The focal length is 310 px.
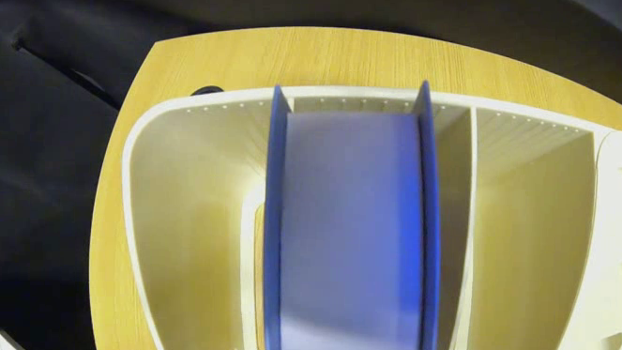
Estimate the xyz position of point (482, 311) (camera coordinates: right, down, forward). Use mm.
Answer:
(165, 143, 221)

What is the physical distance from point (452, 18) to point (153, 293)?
16.43 inches

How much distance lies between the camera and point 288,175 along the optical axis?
3.49 inches

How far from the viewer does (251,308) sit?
0.256 meters

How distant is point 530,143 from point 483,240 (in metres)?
0.143

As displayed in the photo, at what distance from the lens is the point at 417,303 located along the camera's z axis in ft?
0.240

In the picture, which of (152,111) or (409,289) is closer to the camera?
(409,289)

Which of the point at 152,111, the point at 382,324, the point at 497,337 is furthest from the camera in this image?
the point at 497,337

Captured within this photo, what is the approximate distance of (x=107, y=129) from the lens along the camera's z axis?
0.533 meters

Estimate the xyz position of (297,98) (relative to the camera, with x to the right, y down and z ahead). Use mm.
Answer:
(-6, -38, 124)

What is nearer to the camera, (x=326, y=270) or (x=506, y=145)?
(x=326, y=270)

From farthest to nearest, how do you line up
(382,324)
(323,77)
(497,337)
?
(323,77) → (497,337) → (382,324)

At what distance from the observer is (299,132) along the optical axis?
0.304 feet

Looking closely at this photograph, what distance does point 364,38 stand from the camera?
13.75 inches

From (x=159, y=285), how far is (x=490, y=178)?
0.267m

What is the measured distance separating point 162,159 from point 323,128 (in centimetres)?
10.3

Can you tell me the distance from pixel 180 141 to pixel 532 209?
9.49 inches

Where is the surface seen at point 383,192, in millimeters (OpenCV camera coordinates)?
(21, 6, 84)

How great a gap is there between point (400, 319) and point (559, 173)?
162 millimetres

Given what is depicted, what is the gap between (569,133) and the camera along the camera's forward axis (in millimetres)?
118

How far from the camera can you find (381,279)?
0.253ft

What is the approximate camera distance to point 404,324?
7.2 cm
